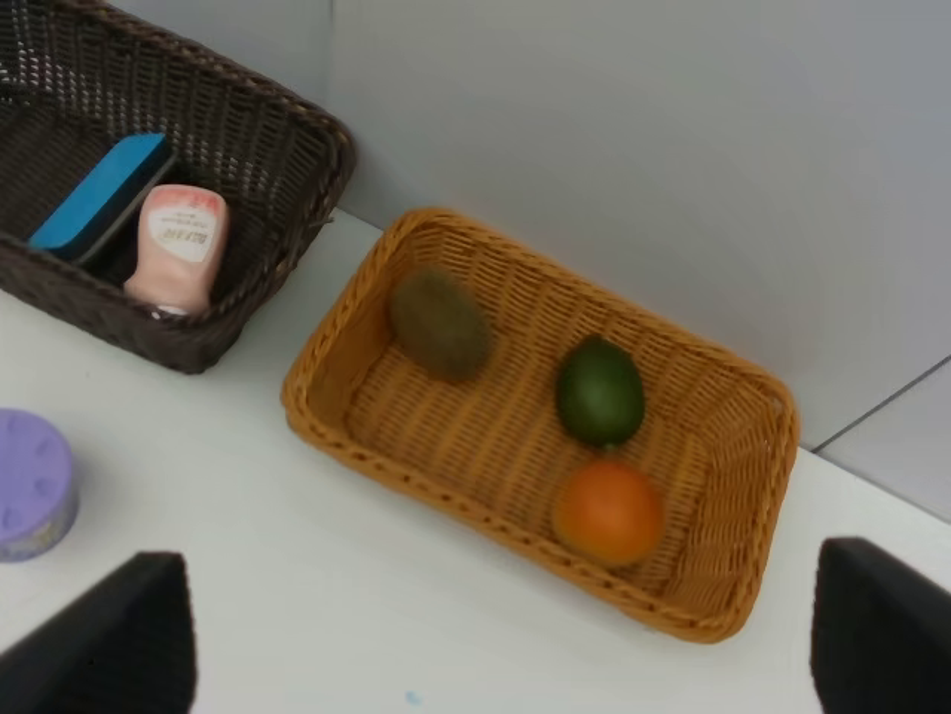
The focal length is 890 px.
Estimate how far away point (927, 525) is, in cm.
64.4
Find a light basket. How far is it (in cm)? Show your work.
Pixel: (320, 359)
Endpoints: (336, 301), (773, 533)
Apparent size = √((773 − 336)² + (533 − 301)²) = 495 px
True size ≈ 29.9 cm
Distance = focal length × true size / apparent size = 890 × 29.9 / 495 = 53.8 cm
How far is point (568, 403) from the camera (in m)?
0.570
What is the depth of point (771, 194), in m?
0.495
